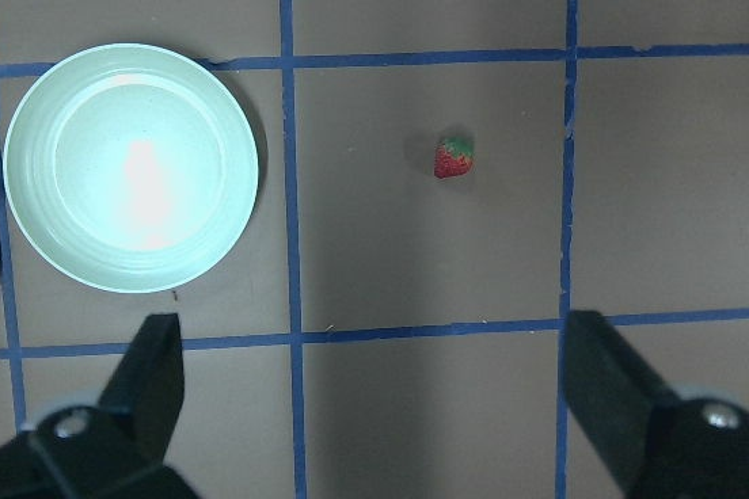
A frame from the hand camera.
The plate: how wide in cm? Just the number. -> 19.4
